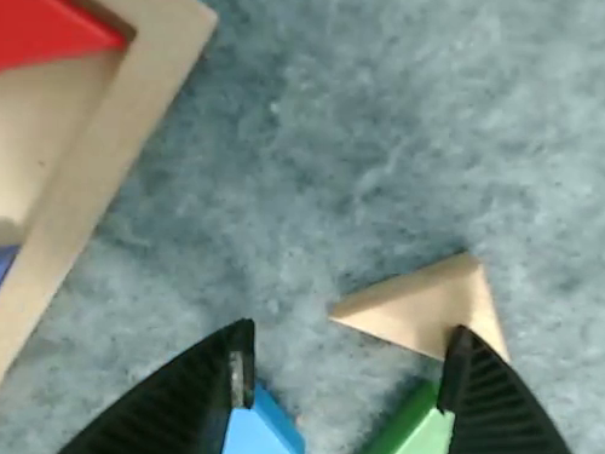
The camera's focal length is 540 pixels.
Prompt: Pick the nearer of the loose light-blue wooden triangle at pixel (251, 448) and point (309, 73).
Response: Point (309, 73)

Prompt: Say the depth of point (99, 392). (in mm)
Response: 134 mm

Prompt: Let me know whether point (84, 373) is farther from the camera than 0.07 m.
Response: Yes

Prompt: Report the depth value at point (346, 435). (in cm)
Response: 14.0 cm

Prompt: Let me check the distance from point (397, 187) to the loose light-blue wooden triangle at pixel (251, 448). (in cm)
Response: 7.1 cm

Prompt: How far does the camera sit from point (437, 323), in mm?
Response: 118 mm

